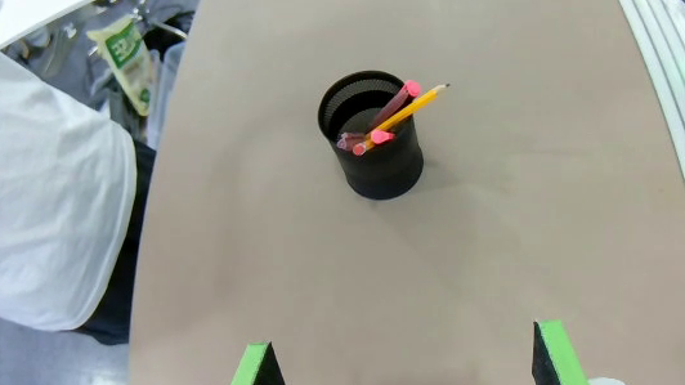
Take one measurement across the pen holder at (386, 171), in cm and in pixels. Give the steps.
True size ≈ 12.5 cm
Edges: (352, 75), (388, 199)
Size in pixels = √((388 - 352)² + (199 - 75)²) = 129 px
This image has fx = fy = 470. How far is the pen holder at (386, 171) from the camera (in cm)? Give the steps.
Depth = focal length · true size / size in pixels = 470 · 12.5 / 129 = 45.5 cm
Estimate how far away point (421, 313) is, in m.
0.42
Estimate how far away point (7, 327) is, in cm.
151.5
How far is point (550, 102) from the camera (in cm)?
48.0
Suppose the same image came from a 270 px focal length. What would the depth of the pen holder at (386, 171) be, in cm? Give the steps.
Depth = focal length · true size / size in pixels = 270 · 12.5 / 129 = 26.2 cm
